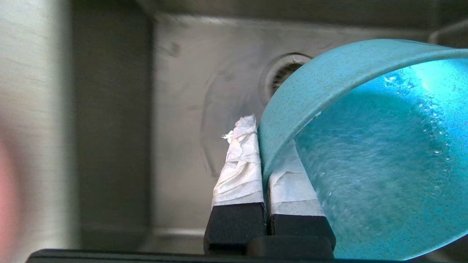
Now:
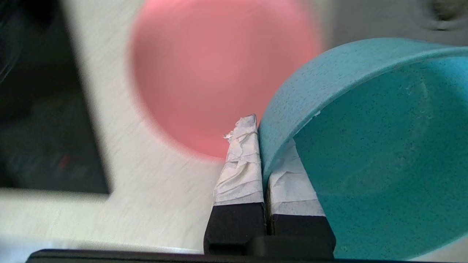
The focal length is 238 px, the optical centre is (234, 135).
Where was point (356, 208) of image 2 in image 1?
out of view
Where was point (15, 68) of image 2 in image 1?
out of view
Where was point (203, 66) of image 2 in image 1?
out of view
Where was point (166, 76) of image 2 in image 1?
out of view
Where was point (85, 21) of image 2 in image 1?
out of view
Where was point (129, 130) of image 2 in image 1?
out of view
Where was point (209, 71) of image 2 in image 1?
out of view
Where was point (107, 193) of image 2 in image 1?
out of view
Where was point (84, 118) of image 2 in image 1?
out of view
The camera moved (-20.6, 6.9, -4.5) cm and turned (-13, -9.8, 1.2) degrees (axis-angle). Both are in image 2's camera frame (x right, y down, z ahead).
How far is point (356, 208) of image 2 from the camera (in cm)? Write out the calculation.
Match in image 1: out of view, so can't triangulate
Depth by eye ≈ 17.2 cm
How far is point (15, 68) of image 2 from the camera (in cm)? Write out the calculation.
Match in image 1: out of view, so can't triangulate
Depth by eye ≈ 30.5 cm
